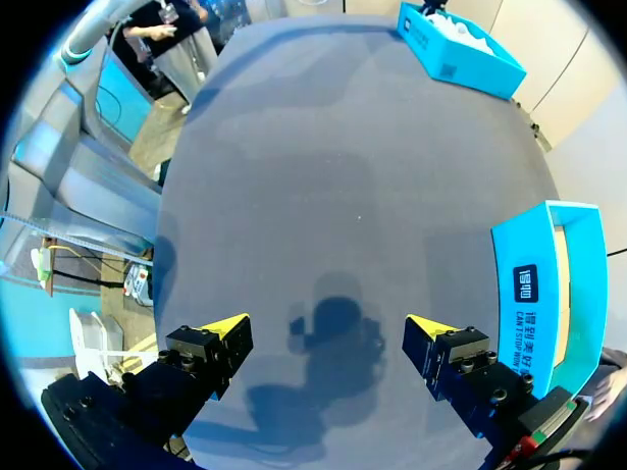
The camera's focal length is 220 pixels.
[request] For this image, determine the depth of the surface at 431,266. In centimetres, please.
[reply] roughly 28.6 cm
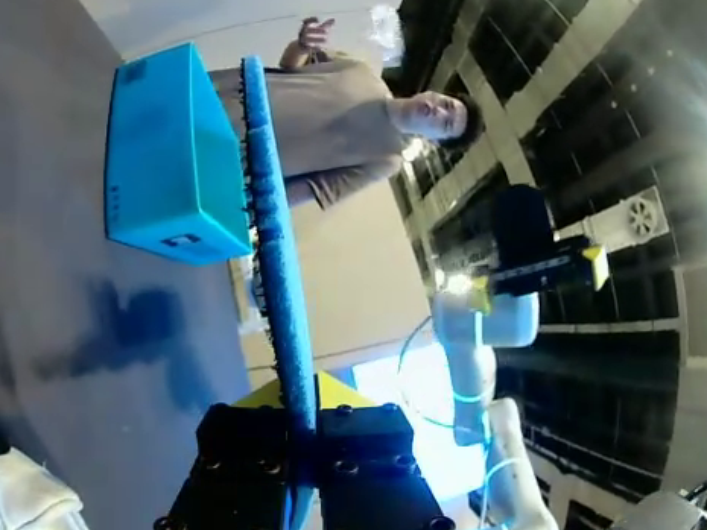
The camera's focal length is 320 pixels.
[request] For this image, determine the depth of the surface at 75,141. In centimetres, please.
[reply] roughly 25.5 cm
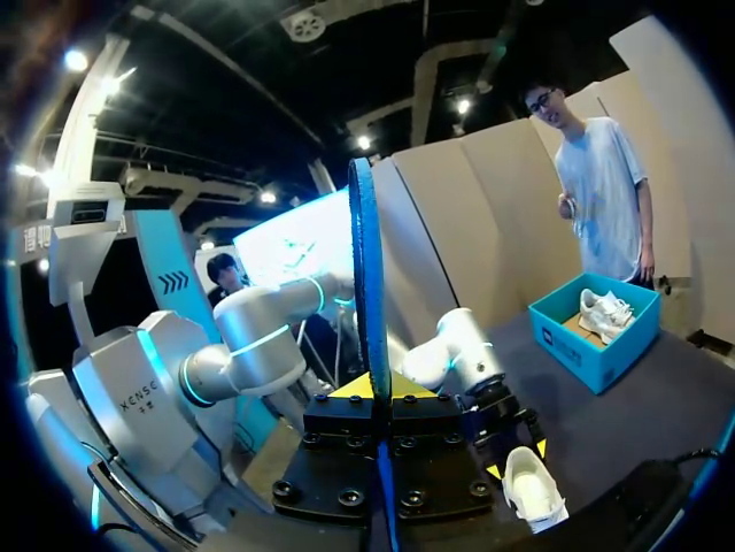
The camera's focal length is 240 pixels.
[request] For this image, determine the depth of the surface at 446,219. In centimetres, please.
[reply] roughly 181.5 cm
